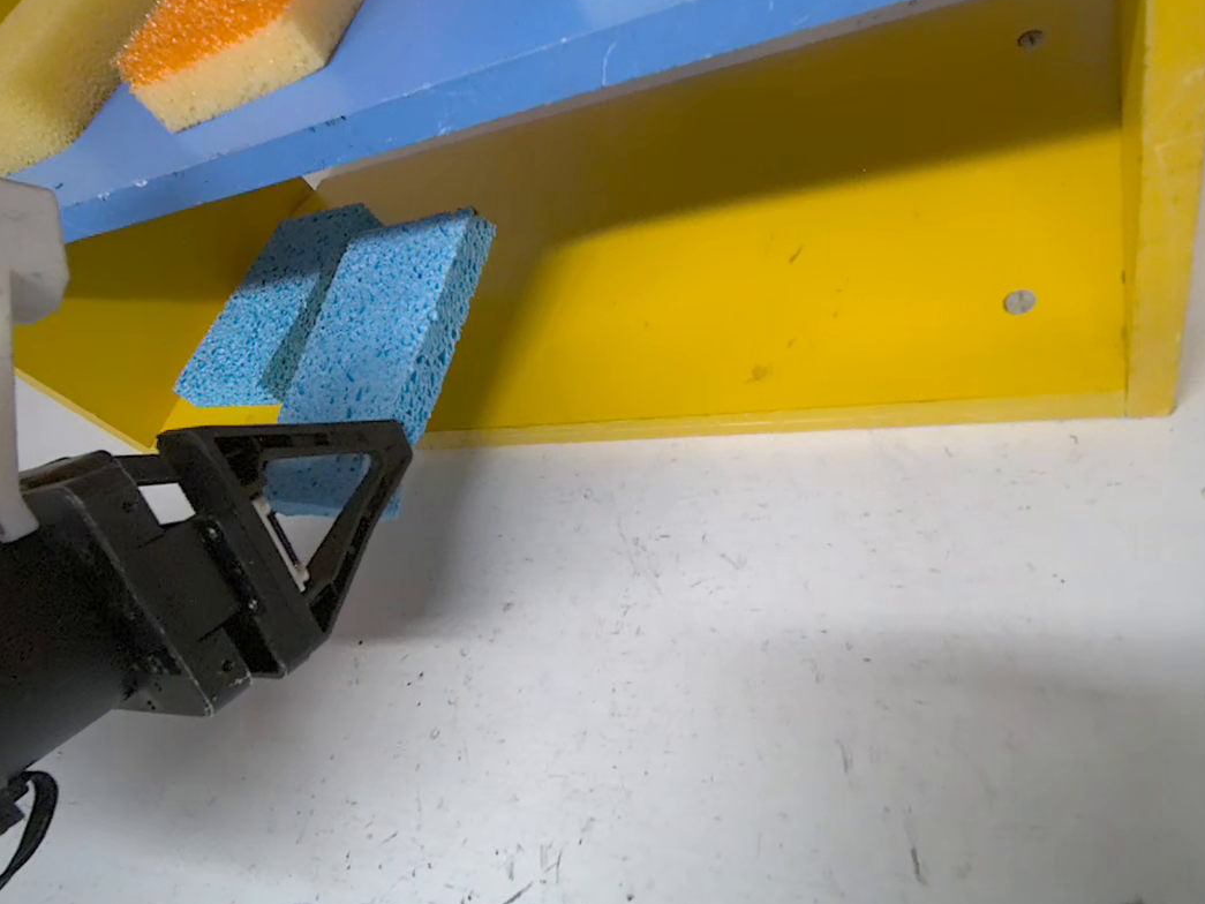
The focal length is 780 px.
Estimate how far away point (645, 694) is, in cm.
25.3
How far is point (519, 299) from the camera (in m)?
0.36
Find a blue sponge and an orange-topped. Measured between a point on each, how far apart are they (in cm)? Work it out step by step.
Blue sponge: at (247, 358), depth ≈ 40.8 cm
Orange-topped: at (247, 27), depth ≈ 21.5 cm
Difference across the image ≈ 12.7 cm
Depth difference = 40.8 − 21.5 = 19.3 cm
Straight-line distance = √(difference across the image² + depth difference²) = √(12.7² + 19.3²) = 23.1 cm
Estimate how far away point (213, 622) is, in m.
0.21
